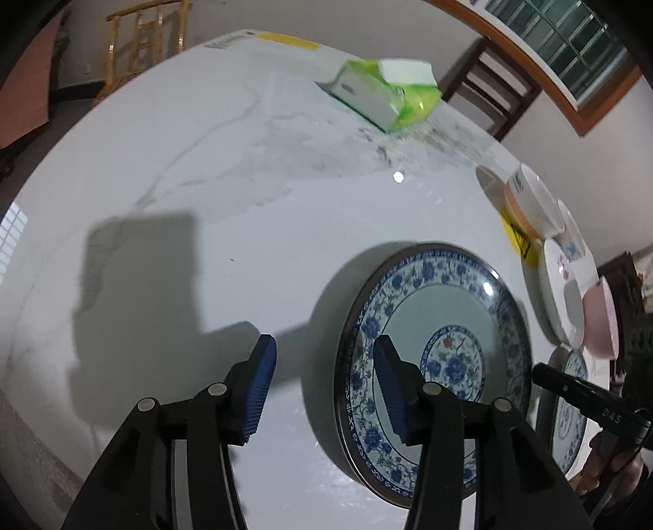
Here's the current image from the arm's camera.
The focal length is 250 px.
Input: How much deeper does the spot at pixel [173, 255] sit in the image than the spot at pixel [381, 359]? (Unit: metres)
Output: 0.034
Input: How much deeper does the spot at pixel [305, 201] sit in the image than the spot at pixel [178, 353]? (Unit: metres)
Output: 0.063
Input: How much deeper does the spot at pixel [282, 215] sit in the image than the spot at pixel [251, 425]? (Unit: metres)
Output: 0.097
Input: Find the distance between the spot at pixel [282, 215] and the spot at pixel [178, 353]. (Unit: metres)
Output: 0.113
